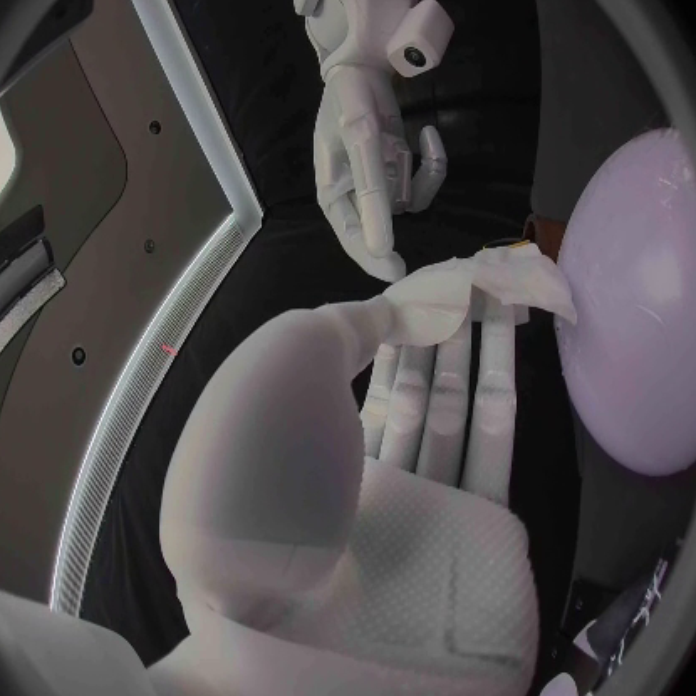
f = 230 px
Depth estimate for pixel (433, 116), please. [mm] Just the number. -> 734
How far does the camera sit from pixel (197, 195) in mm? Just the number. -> 1042
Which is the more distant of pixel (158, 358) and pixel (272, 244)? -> pixel (272, 244)
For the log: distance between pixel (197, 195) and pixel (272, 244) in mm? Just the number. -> 532
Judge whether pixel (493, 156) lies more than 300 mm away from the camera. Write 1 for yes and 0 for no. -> 1
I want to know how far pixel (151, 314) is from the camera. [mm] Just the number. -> 949
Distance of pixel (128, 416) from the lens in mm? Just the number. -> 847
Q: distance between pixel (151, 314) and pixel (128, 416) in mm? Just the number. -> 475
